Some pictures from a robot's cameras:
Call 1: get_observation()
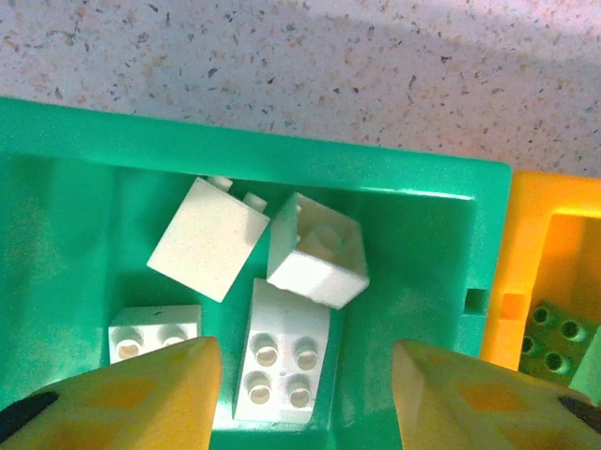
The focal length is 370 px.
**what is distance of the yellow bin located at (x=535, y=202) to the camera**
It's about 9.5 centimetres away.

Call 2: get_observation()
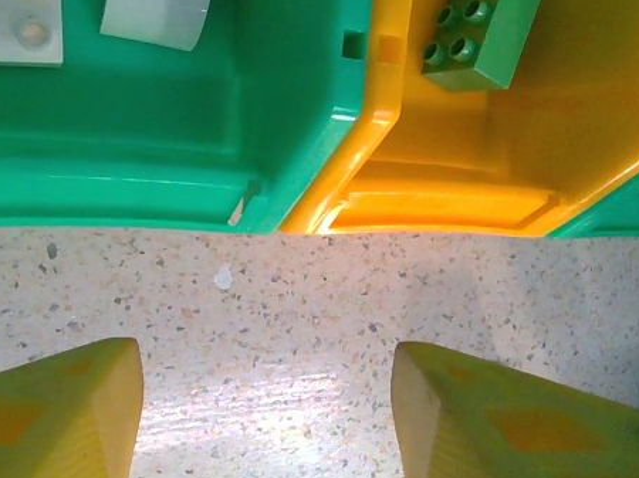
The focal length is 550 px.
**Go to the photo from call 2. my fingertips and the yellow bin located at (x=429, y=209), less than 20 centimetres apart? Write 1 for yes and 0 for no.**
1

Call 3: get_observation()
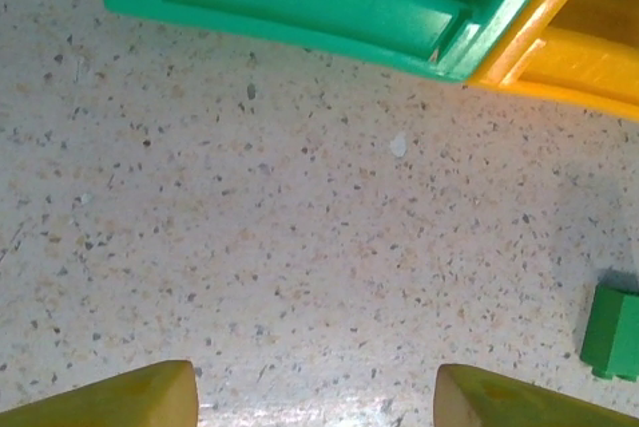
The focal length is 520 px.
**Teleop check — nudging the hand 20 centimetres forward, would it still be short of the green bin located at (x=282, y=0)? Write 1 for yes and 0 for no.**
0

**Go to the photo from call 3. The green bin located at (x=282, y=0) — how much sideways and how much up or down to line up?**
1.0 centimetres to the left and 5.6 centimetres up, roughly.

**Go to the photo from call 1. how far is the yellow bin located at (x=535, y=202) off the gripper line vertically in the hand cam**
Looks like 3.5 centimetres up.

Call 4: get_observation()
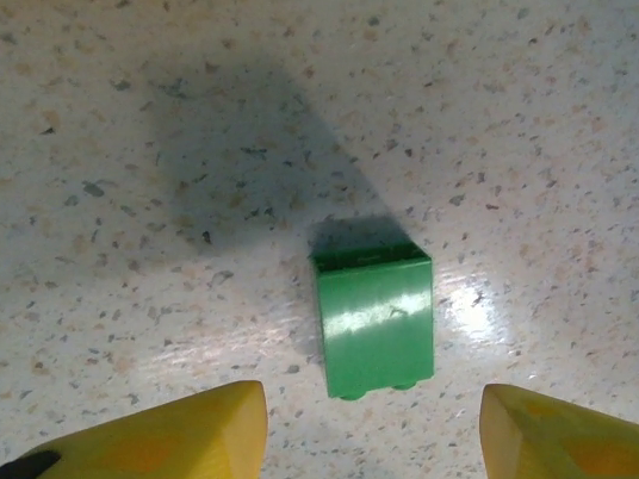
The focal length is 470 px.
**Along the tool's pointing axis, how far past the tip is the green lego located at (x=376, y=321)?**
3.4 centimetres from the fingertips.

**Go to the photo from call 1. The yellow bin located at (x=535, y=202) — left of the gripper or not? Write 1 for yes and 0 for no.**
0

